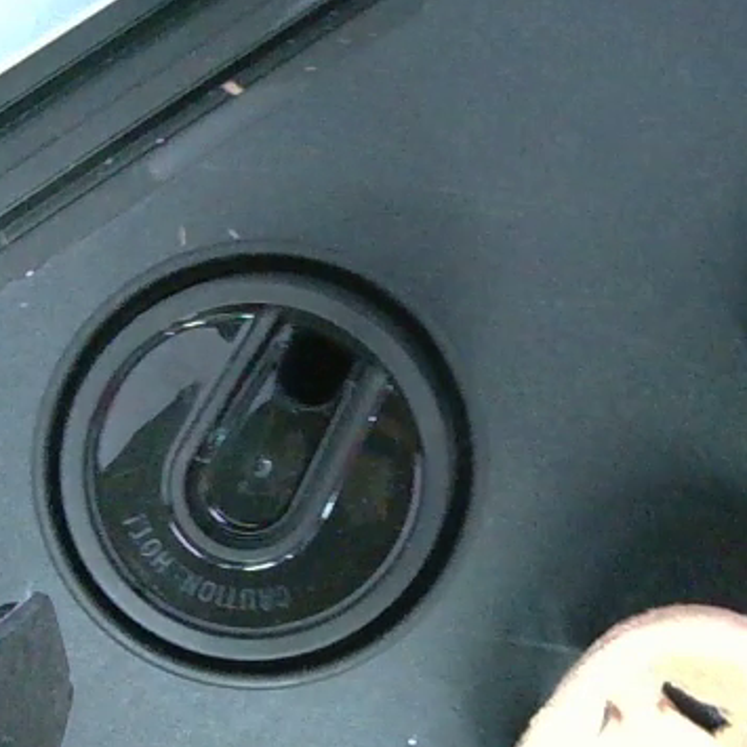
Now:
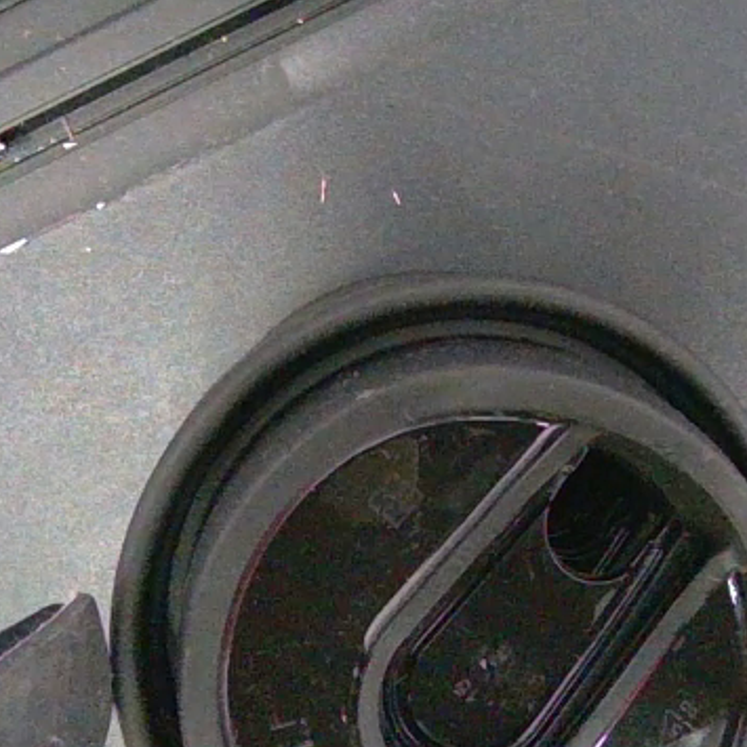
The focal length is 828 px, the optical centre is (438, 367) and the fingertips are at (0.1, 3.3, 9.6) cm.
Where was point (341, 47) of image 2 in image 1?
[187, 148]
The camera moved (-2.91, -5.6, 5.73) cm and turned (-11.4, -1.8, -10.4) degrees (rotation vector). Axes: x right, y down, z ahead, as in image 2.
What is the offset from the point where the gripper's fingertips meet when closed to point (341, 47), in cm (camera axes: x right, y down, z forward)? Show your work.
Match in image 1: (187, 148)
Lens distortion: small
Corrected for the turn = (187, 148) rotated by (11.4, 1.8, 10.4) degrees = (258, -81)
Disparity in y = -81 − 47 = -128 px
Pixels from centre = -81 − 367 = -448 px
Depth = (focal length × move down − pixels from centre × move ahead) ÷ disparity = (828 × (-5.6) − (-448) × 5.73) ÷ (-128) = (-4636.8 − (-2567.04)) ÷ (-128) = -2069.76 ÷ (-128) = 16.2 cm
Right of the camera = (x − centre x) × depth ÷ focal length = (341 − 438) × 16.2 ÷ 828 = -1.9 cm
Down from the camera = (y − centre y) × depth ÷ focal length = (47 − 367) × 16.2 ÷ 828 = -6.3 cm
Offset = (right, down, depth) − fingertips = (-1.9, -6.3, 16.2) − (0.1, 3.3, 9.6) = (-2.0, -9.6, 6.6) cm
If I closed now, would that point be between the fingertips? no
